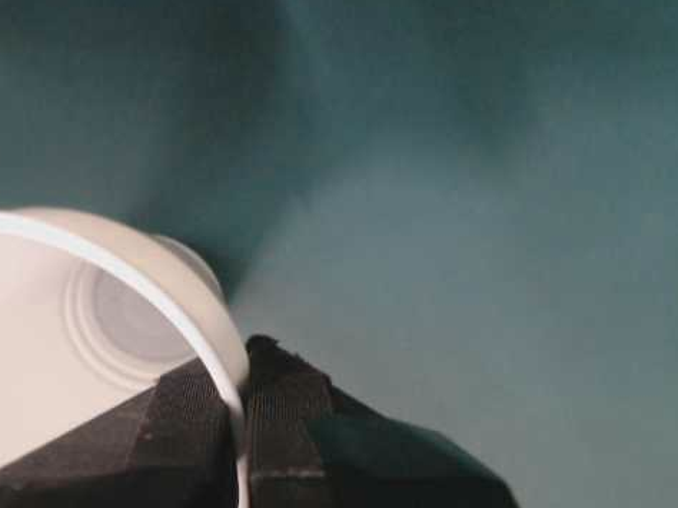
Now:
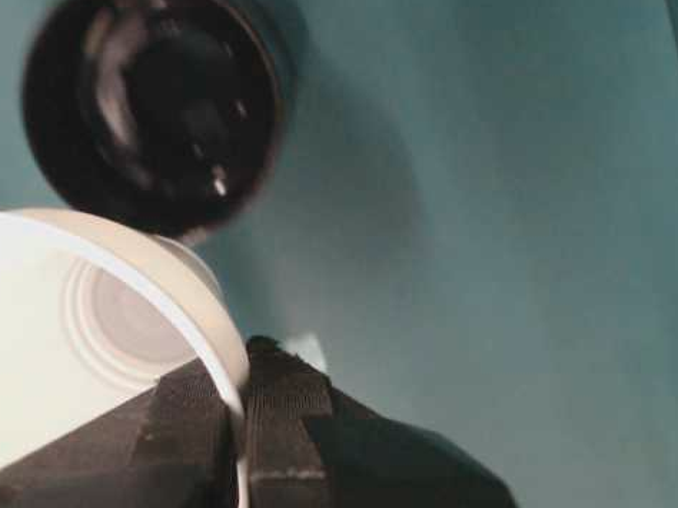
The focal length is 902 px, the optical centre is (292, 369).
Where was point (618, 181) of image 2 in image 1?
out of view
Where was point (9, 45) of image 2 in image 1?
out of view
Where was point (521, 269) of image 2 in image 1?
[481, 103]
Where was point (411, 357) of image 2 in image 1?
[311, 277]
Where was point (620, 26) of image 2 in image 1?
out of view
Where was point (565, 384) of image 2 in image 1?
[576, 301]
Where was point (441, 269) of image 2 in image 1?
[342, 117]
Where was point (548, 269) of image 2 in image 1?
[529, 99]
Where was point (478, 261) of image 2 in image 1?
[404, 95]
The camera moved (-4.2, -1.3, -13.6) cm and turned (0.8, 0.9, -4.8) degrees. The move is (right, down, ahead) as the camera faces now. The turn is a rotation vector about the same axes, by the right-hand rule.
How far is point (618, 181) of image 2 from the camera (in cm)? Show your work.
Match in image 1: out of view, so can't triangulate
Estimated depth ≈ 30.4 cm
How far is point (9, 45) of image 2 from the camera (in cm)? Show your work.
Match in image 1: out of view, so can't triangulate
Estimated depth ≈ 30.2 cm
